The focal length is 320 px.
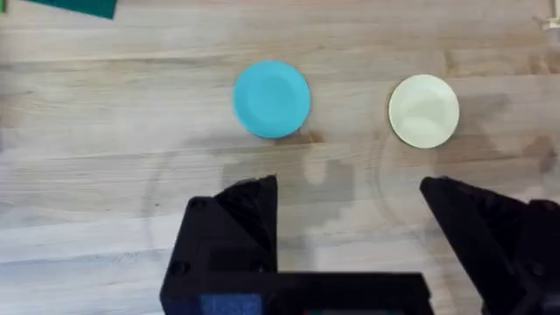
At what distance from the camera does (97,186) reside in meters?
0.451

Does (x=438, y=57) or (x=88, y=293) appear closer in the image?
(x=88, y=293)

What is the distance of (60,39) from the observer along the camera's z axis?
0.450 metres

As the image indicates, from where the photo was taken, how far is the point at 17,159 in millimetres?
440

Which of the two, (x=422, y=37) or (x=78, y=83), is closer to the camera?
(x=78, y=83)

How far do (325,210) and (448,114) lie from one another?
24.7 cm

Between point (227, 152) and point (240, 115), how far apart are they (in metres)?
0.057

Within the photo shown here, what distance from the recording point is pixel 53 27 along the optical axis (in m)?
0.449

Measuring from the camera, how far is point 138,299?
17.87 inches

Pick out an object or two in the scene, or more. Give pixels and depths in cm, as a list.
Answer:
- pale yellow plate (423,110): 50.0 cm
- turquoise plate (272,99): 47.4 cm

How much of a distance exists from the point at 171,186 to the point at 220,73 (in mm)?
181

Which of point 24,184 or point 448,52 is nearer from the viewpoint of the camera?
point 24,184

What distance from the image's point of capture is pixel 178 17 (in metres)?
0.468

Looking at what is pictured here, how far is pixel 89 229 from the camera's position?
1.472 ft

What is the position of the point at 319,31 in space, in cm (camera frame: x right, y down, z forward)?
(6.5, -19.9, 48.9)

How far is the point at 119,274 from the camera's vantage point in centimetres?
45.2

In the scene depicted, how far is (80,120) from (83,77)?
61 millimetres

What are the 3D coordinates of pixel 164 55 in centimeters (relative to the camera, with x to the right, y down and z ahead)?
(-16.4, -15.3, 46.4)
